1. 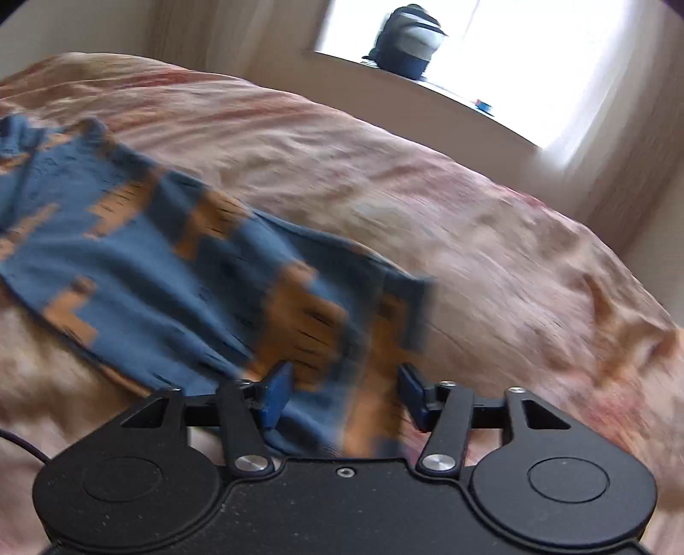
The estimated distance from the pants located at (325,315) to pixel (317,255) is five centimetres.
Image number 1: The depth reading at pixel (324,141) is thirty-three centimetres.
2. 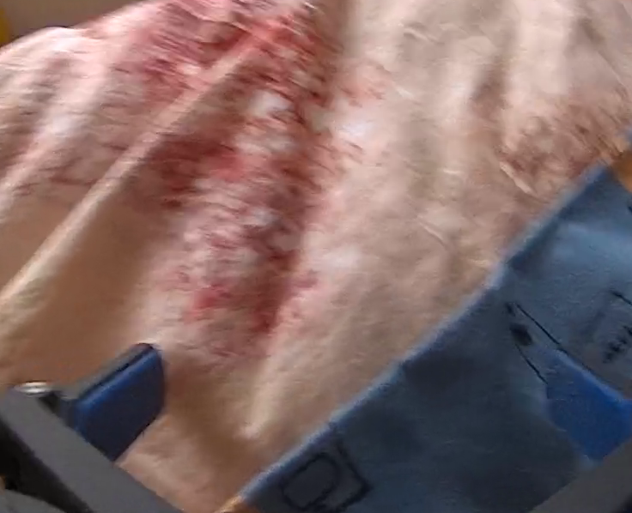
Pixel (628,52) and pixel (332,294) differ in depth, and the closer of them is pixel (332,294).
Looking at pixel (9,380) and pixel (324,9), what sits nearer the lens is pixel (9,380).
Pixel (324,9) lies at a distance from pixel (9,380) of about nineteen centimetres.
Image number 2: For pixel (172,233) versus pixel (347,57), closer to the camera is pixel (172,233).
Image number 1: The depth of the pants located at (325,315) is eighteen centimetres.
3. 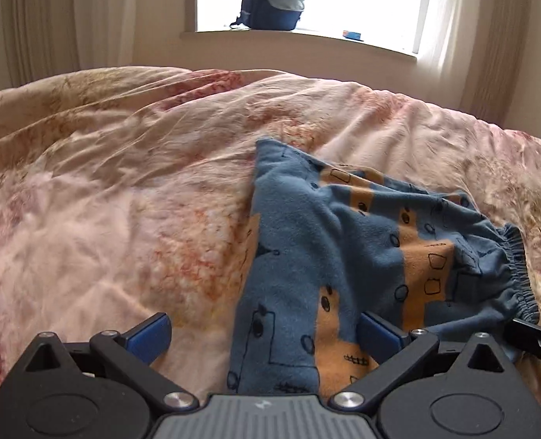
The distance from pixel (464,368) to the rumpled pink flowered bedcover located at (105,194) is twenty-eight centimetres.
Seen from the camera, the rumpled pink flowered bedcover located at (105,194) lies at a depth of twenty-four centimetres.
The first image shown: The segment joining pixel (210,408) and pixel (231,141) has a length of thirty centimetres.
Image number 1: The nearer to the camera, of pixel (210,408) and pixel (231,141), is pixel (210,408).
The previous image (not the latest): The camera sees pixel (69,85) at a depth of twenty-two centimetres.
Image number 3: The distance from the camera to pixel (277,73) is forty-five centimetres.
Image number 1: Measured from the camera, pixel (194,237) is twenty centimetres away.
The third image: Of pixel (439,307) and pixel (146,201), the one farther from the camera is pixel (146,201).
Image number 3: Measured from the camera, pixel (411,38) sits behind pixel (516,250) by one hundred twenty-eight centimetres.
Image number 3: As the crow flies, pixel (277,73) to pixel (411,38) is one hundred sixty-four centimetres.
